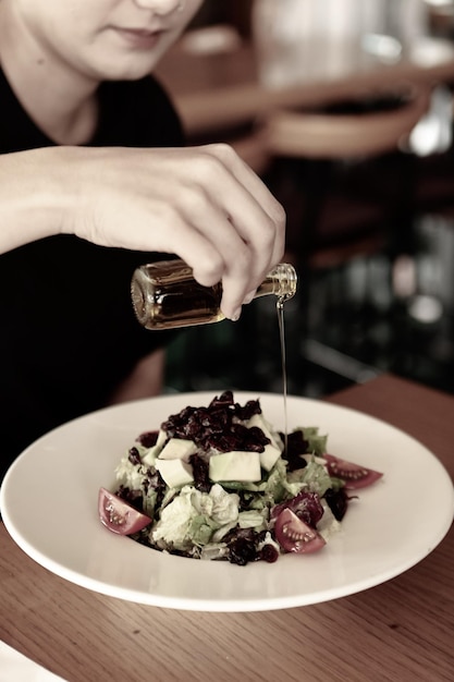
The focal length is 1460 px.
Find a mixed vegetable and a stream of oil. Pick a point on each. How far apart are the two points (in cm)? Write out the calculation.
Mixed vegetable: pixel (231, 487), depth: about 92.1 cm
Stream of oil: pixel (283, 362), depth: about 100.1 cm
Offset in the image plane: about 8.6 cm
Depth offset = 100.1 - 92.1 = 8.0 cm
Distance = sqrt(offset in the image plane^2 + depth offset^2) = sqrt(8.6^2 + 8.0^2) = 11.7 cm
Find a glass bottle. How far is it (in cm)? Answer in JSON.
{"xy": [189, 297], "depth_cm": 89.0}
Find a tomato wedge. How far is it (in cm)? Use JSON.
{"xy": [351, 472], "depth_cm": 97.6}
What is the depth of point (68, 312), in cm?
122.0
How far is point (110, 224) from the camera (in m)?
0.86
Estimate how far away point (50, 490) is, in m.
0.94
